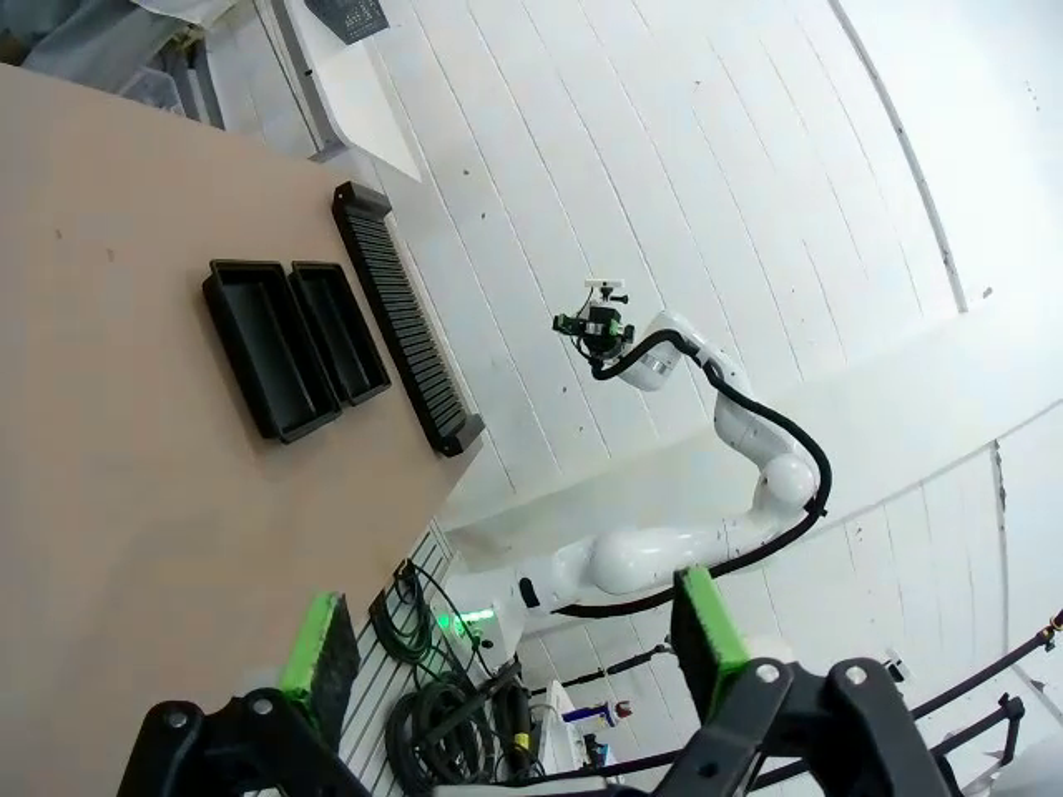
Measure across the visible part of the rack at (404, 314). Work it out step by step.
Real size ≈ 48.0 cm
Edges: (348, 181), (462, 451)
Size in the image = √((462 - 348)² + (451 - 181)²) = 293 px
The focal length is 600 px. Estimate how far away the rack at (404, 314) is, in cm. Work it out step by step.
Distance from the camera = focal length × real size / size in the image = 600 × 48.0 / 293 = 98.3 cm
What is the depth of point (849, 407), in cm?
202.4
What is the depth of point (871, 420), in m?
2.02
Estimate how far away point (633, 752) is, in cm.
247.8
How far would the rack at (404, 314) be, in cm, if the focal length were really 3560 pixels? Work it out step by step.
Distance from the camera = focal length × real size / size in the image = 3560 × 48.0 / 293 = 583.2 cm
